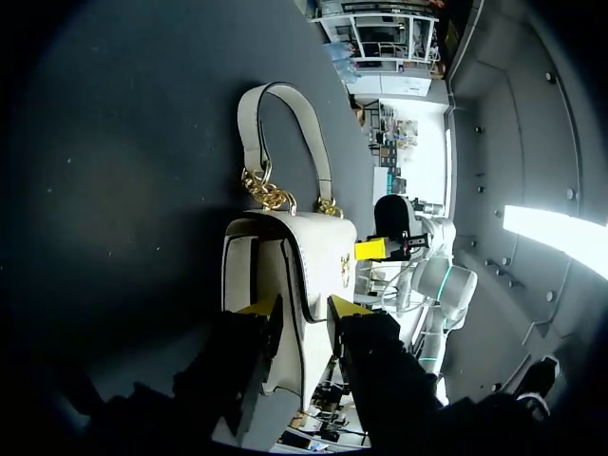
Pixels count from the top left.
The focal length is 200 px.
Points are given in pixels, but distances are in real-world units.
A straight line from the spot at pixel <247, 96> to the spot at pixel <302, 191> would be 0.127m long.
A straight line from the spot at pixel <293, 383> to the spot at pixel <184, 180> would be 0.129m long.
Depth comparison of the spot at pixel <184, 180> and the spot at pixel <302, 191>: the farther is the spot at pixel <302, 191>.
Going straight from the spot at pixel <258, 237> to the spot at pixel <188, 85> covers 0.090m.
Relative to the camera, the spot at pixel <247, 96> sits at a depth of 0.106m.
